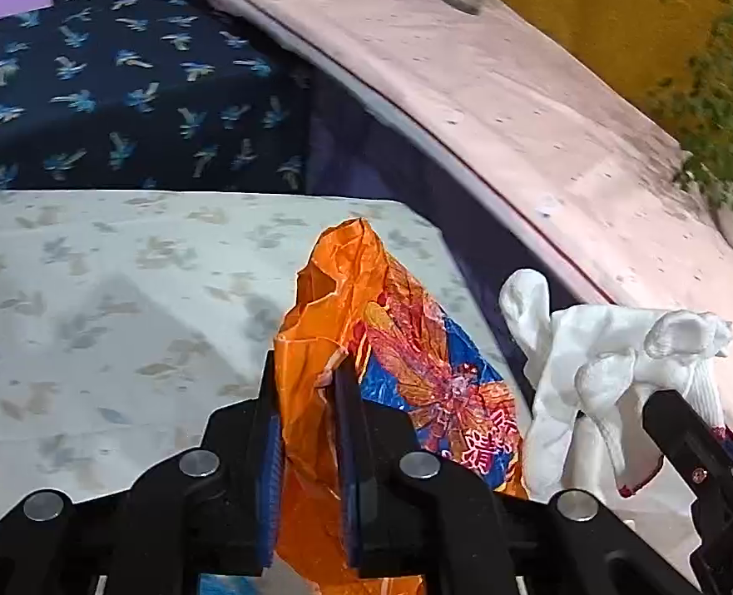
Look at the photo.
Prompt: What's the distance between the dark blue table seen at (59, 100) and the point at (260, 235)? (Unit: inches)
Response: 12.2 inches.

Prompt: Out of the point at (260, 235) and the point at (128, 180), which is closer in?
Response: The point at (260, 235).

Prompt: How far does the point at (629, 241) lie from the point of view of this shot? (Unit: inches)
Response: 21.4 inches.

